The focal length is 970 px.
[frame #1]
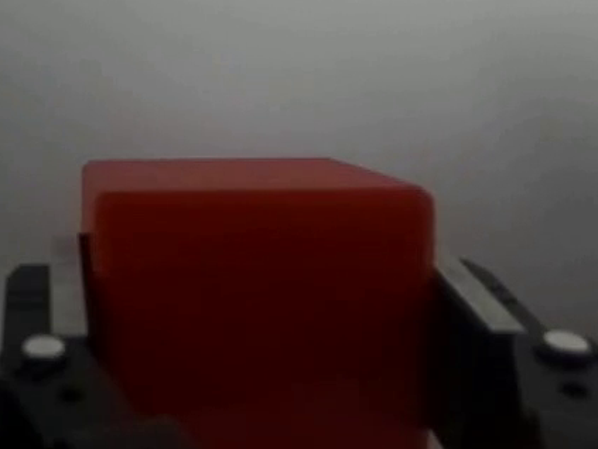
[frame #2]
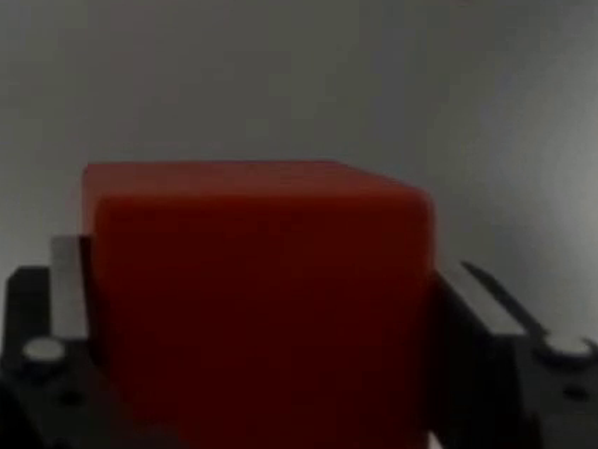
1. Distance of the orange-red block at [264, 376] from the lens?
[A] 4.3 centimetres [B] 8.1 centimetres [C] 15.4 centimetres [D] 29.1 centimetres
[C]
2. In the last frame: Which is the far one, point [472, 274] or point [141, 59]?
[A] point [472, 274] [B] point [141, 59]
[B]
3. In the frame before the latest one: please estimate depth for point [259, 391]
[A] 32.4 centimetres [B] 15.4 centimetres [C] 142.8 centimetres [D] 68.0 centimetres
[B]
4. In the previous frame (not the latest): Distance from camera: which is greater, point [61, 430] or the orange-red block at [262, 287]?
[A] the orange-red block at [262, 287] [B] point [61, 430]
[A]
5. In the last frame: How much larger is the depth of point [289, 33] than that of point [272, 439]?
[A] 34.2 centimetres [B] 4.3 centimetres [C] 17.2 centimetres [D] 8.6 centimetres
[D]
